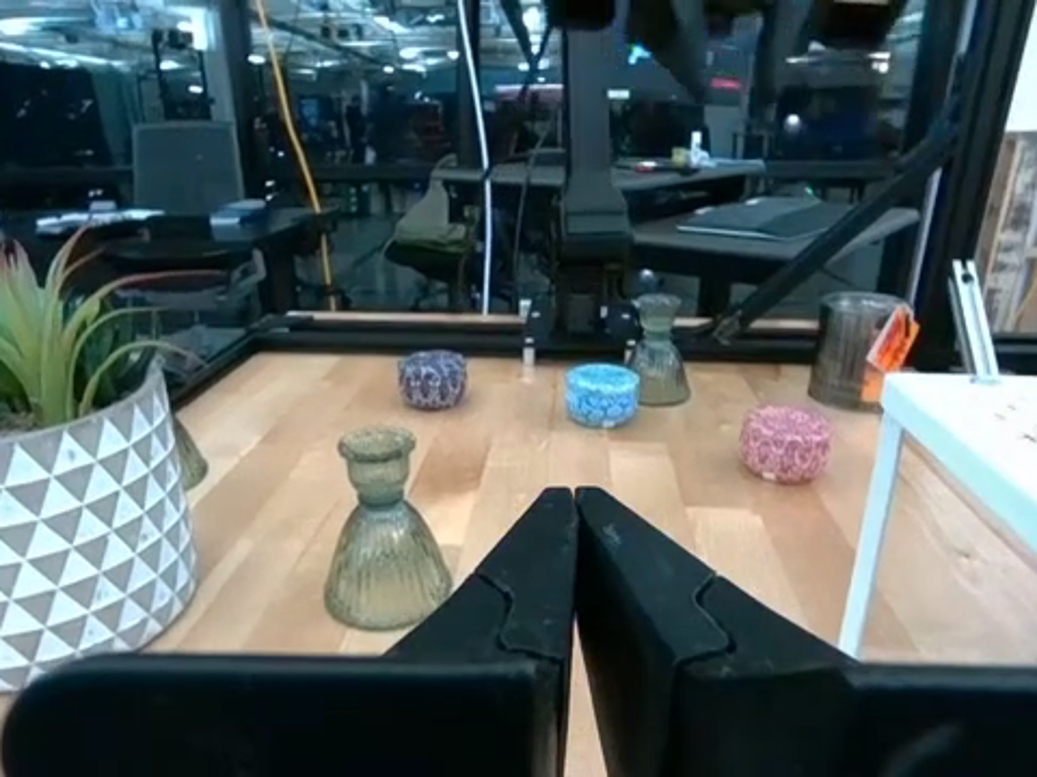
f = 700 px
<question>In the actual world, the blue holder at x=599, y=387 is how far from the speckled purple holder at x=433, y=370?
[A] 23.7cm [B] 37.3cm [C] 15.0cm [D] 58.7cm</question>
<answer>C</answer>
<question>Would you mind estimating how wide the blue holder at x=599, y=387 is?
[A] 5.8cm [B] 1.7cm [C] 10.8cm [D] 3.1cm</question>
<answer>A</answer>
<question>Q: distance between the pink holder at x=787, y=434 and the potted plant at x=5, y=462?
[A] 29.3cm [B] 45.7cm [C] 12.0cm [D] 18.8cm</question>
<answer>B</answer>
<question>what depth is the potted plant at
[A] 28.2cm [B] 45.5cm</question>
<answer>A</answer>
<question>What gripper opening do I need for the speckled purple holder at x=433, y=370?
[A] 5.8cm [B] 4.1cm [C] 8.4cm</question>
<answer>A</answer>
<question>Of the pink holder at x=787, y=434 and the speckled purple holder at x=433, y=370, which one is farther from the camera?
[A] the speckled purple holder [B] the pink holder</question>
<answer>A</answer>
